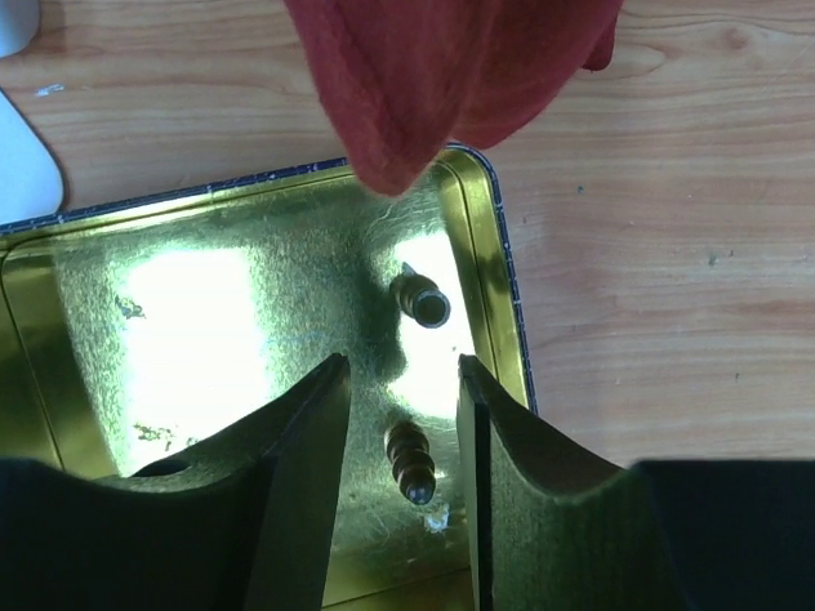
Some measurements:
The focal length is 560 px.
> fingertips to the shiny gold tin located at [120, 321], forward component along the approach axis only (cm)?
4.3 centimeters
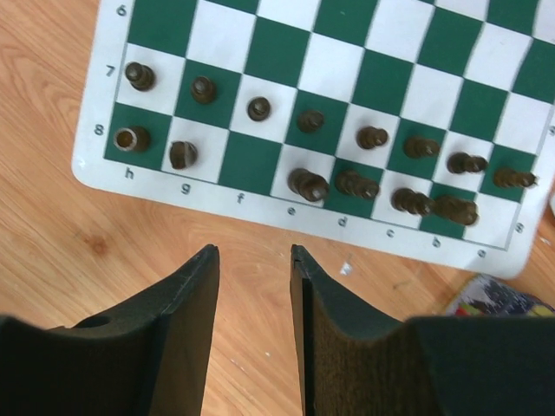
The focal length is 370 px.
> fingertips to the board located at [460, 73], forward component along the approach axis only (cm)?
15.4 centimeters
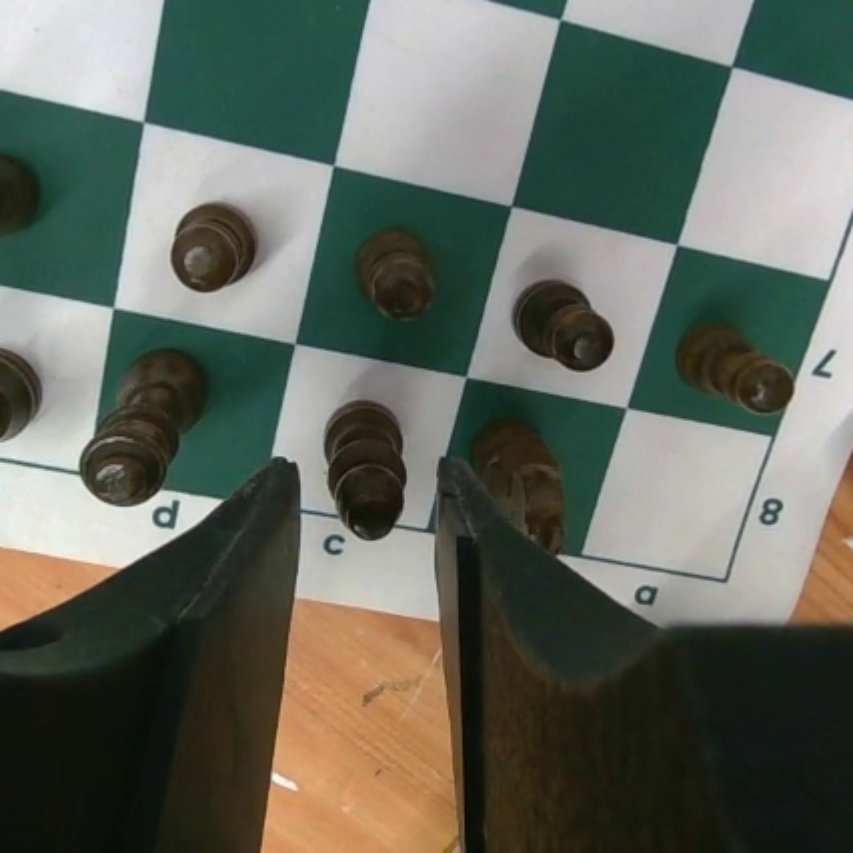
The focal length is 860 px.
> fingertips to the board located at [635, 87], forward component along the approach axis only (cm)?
7.2 centimeters
